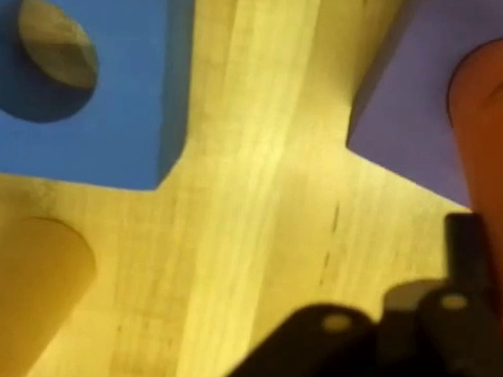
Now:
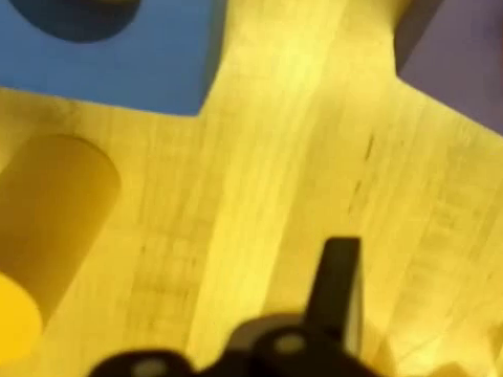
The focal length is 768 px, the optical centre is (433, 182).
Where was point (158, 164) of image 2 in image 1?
[131, 243]
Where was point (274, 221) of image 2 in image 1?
[246, 297]
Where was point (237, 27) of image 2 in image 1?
[200, 105]
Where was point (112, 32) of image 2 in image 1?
[72, 112]
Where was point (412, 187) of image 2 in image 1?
[381, 258]
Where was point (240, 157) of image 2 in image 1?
[210, 233]
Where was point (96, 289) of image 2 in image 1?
[75, 371]
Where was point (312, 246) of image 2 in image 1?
hidden
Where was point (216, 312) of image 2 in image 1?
out of view
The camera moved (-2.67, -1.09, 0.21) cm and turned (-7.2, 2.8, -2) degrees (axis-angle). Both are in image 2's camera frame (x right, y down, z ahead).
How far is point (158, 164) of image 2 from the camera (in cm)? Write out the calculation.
Match in image 1: (131, 243)
Lens distortion: small
Without the rotation = (131, 243) rotated by (7.2, -2.8, 2) degrees = (87, 135)
Disparity in x = 87 - 158 = -71 px
Pixels from centre = 87 - 433 = -346 px
Depth = (focal length × move right - pixels from centre × move ahead) / disparity = (768 × (-2.67) - (-346) × 0.21) / (-71) = (-2050.56 - (-72.66)) / (-71) = -1977.9 / (-71) = 27.9 cm
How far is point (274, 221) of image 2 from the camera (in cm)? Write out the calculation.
Match in image 1: (246, 297)
Lens distortion: small
Without the rotation = (246, 297) rotated by (7.2, -2.8, 2) degrees = (206, 193)
Disparity in x = 206 - 274 = -68 px
Pixels from centre = 206 - 433 = -227 px
Depth = (focal length × move right - pixels from centre × move ahead) / disparity = (768 × (-2.67) - (-227) × 0.21) / (-68) = (-2050.56 - (-47.67)) / (-68) = -2002.89 / (-68) = 29.5 cm
